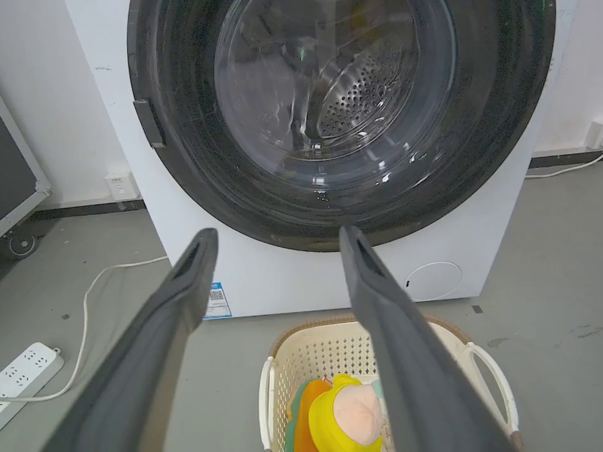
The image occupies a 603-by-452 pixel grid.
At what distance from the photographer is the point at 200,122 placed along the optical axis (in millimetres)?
408

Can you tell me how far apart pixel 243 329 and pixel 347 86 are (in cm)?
52.6

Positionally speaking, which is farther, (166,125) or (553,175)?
(553,175)

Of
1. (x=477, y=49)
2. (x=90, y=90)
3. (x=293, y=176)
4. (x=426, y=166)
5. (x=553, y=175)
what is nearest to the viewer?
(x=477, y=49)

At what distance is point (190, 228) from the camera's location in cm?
51.4

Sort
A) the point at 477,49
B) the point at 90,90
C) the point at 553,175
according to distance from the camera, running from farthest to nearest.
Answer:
the point at 553,175 → the point at 90,90 → the point at 477,49

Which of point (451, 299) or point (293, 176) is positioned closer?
point (293, 176)

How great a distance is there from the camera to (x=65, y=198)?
109.9 centimetres

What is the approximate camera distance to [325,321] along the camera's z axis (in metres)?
0.487

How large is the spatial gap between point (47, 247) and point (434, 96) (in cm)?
125.8

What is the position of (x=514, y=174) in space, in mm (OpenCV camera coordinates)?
(332, -81, 483)

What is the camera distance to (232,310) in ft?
2.129

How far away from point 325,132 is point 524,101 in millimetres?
258

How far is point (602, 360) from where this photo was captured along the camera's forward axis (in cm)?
56.1

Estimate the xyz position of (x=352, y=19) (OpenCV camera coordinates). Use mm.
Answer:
(65, -265, 384)

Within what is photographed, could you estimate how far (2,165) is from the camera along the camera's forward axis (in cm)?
84.6

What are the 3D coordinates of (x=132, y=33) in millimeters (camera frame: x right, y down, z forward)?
(-191, -218, 325)

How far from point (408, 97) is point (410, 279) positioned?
1.122 ft

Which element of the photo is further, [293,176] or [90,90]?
[90,90]

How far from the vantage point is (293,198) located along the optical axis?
46.9 centimetres

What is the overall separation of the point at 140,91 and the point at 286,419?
0.494 metres

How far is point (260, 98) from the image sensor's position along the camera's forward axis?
435 millimetres

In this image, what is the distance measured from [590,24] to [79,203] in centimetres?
176.6
